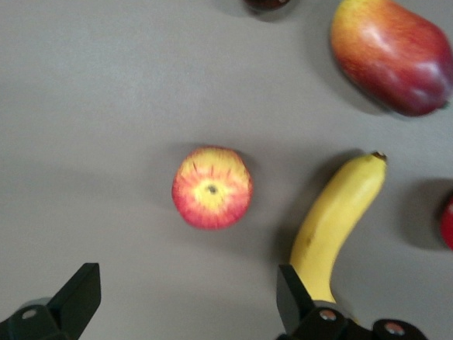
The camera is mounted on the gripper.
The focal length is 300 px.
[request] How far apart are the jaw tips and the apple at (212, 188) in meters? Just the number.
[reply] 0.101
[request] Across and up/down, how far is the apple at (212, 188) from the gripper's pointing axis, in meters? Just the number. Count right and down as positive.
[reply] (0.014, -0.036)
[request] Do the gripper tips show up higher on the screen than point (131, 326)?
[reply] yes
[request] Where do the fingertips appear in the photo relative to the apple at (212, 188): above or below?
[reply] below
